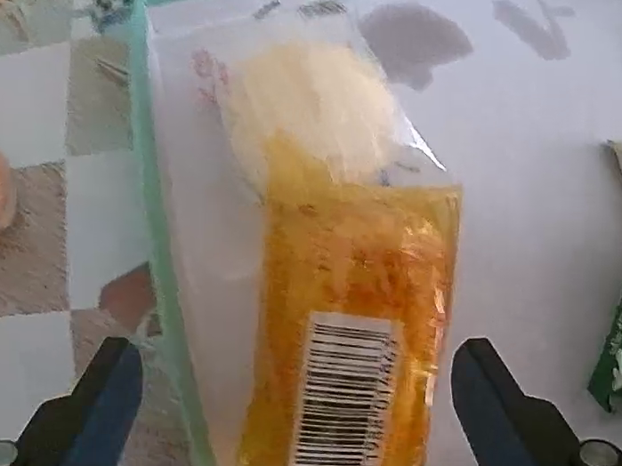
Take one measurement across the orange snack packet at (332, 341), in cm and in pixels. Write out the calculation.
Physical size ≈ 4.9 cm
Edges: (259, 329), (439, 359)
Size in the image = √((439 − 259)² + (359 − 329)²) = 182 px
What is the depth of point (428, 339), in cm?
13.8
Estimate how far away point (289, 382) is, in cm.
13.4
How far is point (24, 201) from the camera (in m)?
0.200
